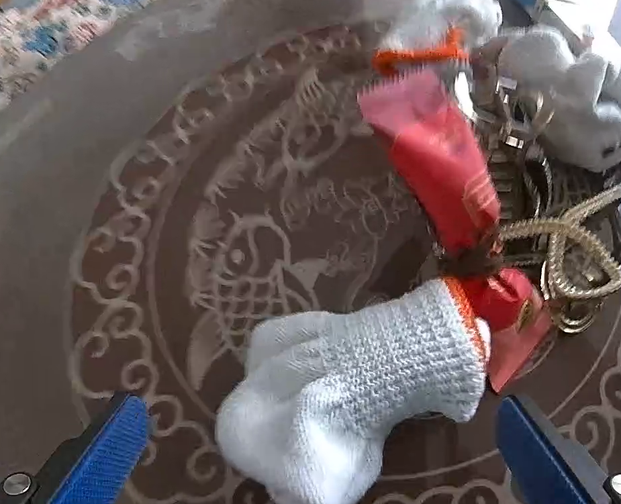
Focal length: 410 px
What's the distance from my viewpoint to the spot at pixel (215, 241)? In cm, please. I'd say 20.3 cm.
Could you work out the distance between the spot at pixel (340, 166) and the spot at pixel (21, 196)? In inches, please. Somewhere around 9.1 in.
